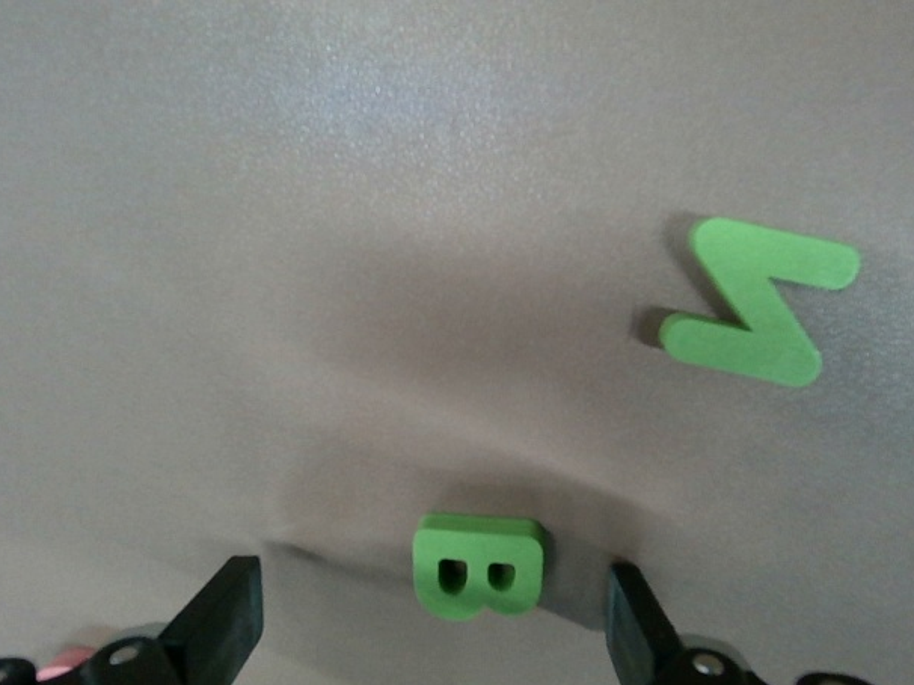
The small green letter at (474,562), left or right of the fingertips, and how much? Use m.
0.011 to the right

